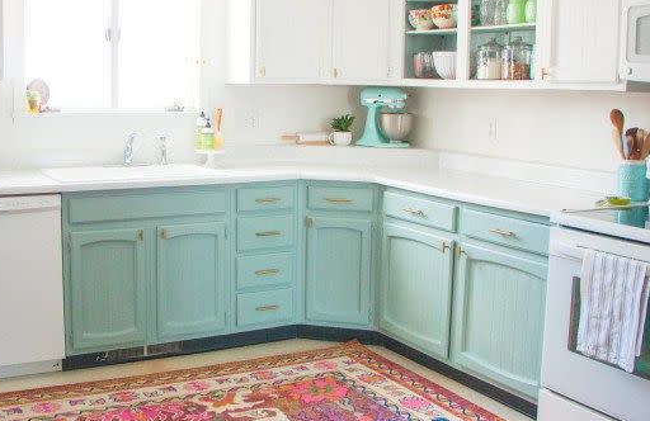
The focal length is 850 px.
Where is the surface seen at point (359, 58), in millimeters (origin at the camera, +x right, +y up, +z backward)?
(192, 838, -4659)

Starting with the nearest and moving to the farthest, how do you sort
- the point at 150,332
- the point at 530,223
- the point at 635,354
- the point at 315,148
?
the point at 635,354 → the point at 530,223 → the point at 150,332 → the point at 315,148

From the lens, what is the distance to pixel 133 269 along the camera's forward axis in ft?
13.1

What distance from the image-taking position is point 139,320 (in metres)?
4.04

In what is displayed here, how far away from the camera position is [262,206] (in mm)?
4310

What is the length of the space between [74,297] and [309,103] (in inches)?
74.3

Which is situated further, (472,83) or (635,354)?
(472,83)

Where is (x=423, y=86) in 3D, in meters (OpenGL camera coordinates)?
(0.55, 0.70, -4.76)

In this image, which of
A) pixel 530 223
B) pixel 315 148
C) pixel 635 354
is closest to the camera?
pixel 635 354

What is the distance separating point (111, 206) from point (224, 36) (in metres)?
1.36

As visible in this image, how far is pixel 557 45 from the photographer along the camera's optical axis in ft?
12.0

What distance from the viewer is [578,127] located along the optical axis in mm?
3959

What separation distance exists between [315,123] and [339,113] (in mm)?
171

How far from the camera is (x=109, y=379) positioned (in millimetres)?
3865

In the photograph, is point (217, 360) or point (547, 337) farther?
point (217, 360)

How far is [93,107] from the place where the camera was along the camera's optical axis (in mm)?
4486

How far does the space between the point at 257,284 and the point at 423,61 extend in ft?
4.92

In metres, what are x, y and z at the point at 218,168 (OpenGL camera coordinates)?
(-0.58, 0.23, -4.59)

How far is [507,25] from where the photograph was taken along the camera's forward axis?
396 cm

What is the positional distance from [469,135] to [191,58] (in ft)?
5.25

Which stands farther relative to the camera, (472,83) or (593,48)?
(472,83)

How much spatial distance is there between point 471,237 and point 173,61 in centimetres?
200

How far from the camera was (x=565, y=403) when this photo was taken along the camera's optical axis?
10.6ft
